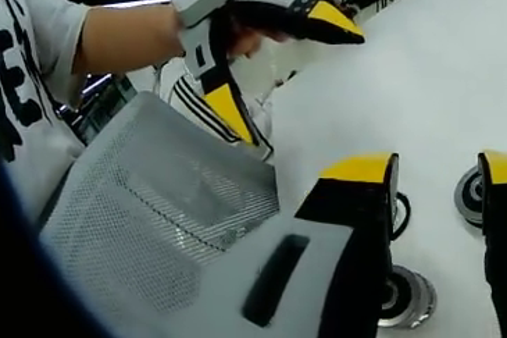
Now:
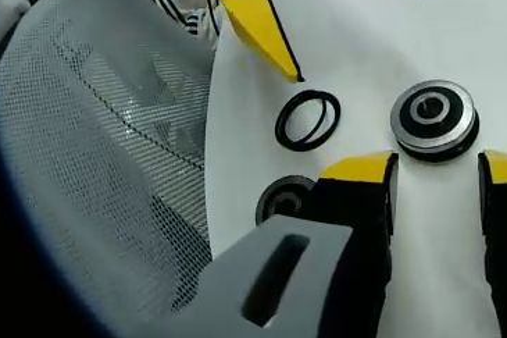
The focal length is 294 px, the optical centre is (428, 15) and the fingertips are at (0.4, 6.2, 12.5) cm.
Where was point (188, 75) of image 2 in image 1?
[248, 191]
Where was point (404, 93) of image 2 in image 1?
[461, 176]
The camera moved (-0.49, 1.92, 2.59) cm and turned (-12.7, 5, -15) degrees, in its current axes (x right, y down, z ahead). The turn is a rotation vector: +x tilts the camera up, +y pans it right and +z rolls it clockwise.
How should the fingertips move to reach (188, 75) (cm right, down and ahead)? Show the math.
In image 1: (248, 191)
Lens distortion: too large to triangulate
Depth ~ 22.2 cm
Right of the camera ~ -24.7 cm
Down from the camera ~ 6.2 cm
From the fingertips = (right, down, depth) - fingertips = (-24.7, 6.2, 22.2) - (0.4, 6.2, 12.5) = (-25.1, 0.0, 9.7) cm
Between the fingers? no
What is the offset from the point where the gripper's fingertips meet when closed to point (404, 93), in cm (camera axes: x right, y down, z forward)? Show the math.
In image 1: (461, 176)
Lens distortion: too large to triangulate
Depth ~ 14.9 cm
Right of the camera = (x - centre x) * depth / focal length = (404 - 428) * 14.9 / 294 = -1.2 cm
Down from the camera = (y - centre y) * depth / focal length = (93 - 15) * 14.9 / 294 = 4.0 cm
From the fingertips = (right, down, depth) - fingertips = (-1.2, 4.0, 14.9) - (0.4, 6.2, 12.5) = (-1.6, -2.2, 2.4) cm
Between the fingers? no
